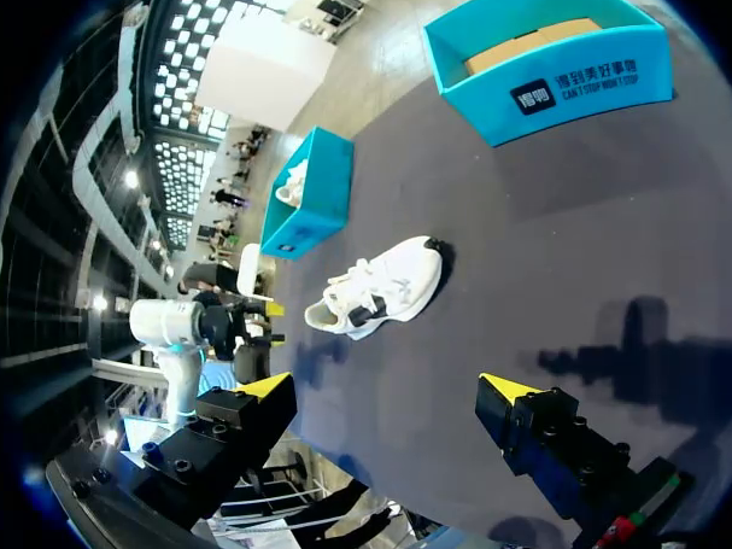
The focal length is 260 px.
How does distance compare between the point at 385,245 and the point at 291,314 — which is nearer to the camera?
the point at 385,245

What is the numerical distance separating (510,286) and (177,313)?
0.604 m

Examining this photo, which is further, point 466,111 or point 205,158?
point 205,158

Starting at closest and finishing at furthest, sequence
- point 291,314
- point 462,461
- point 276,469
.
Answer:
point 462,461, point 291,314, point 276,469

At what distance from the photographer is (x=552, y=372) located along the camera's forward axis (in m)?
0.226

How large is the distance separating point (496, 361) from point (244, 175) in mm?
8472

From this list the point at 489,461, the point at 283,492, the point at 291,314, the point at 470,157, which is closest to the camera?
the point at 489,461

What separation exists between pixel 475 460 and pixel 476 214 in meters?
0.377

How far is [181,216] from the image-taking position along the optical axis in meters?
6.532

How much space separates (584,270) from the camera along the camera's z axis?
0.217m

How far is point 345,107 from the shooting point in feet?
9.660

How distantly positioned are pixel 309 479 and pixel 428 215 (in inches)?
122.40

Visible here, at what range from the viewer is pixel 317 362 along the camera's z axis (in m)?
0.673

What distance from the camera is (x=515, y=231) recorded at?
0.988 ft

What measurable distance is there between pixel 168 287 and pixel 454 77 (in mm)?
8708

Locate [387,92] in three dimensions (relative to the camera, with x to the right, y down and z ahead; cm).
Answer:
(18.6, -195.1, 219.6)

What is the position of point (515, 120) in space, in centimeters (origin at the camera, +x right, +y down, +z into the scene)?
(21.0, -22.9, 27.1)

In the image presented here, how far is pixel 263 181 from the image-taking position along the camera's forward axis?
5.874 meters

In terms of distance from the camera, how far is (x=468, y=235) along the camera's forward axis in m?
0.364

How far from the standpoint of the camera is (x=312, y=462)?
2.145 m

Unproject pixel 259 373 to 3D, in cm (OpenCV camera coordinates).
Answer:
(-76.1, 68.3, 158.2)

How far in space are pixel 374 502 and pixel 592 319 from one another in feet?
6.684

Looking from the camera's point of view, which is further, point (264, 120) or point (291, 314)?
point (264, 120)
